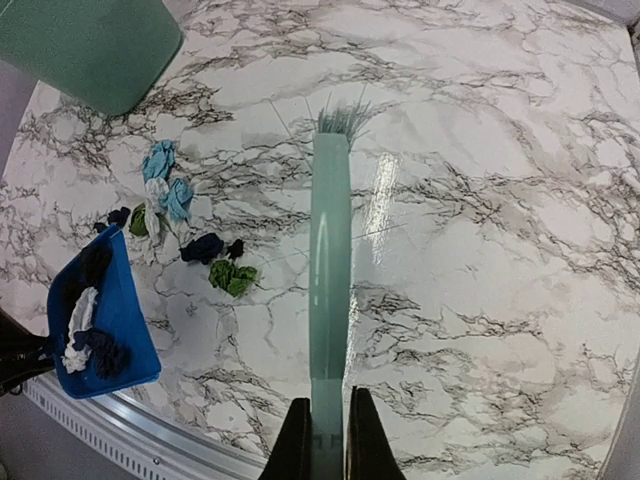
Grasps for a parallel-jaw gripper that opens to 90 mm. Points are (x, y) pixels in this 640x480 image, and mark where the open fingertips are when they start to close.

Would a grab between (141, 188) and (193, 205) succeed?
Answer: Yes

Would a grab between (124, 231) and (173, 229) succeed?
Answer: No

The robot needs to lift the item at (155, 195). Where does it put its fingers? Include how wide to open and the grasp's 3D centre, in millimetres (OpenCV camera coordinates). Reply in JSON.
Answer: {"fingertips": [[140, 188], [197, 186]], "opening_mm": 90, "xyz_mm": [-178, -62, 400]}

